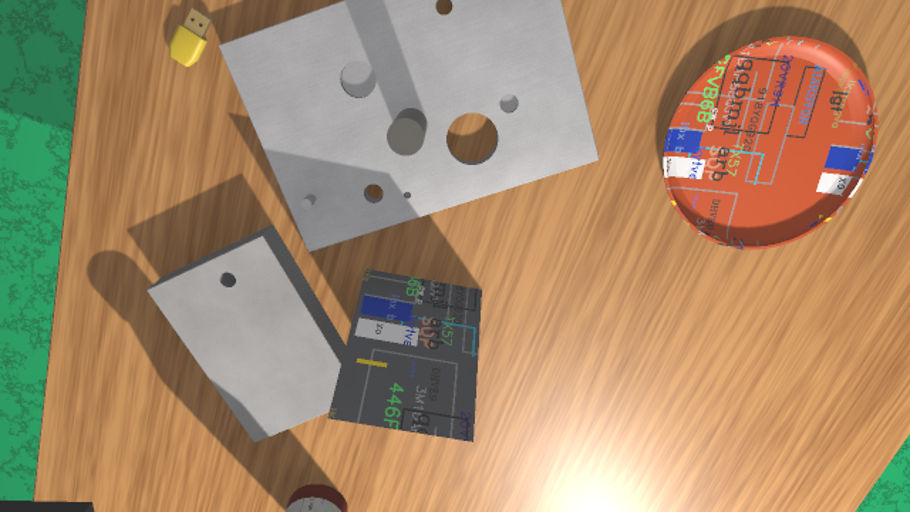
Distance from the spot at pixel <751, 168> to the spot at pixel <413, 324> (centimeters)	25
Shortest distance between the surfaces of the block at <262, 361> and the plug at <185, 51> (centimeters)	11
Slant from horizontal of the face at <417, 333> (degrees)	65
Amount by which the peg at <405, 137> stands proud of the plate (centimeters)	5
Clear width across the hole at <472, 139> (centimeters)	3
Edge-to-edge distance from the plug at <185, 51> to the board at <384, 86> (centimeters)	1
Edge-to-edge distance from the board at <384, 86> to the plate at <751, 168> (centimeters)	4
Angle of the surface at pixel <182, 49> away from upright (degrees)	87
